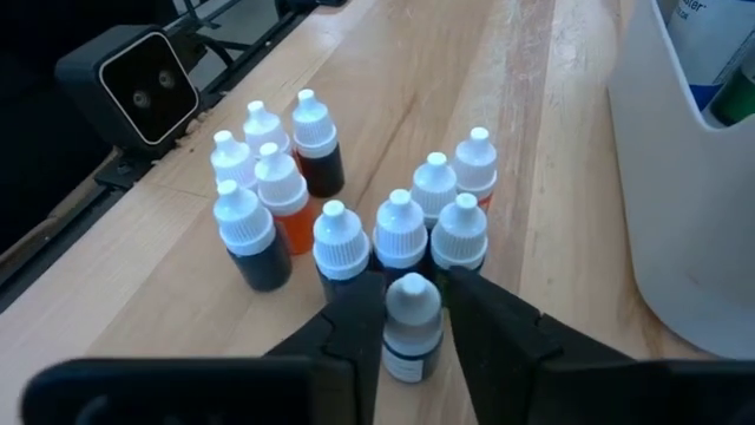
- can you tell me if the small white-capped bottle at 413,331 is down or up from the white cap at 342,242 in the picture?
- Down
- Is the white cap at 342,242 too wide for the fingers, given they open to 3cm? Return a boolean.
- False
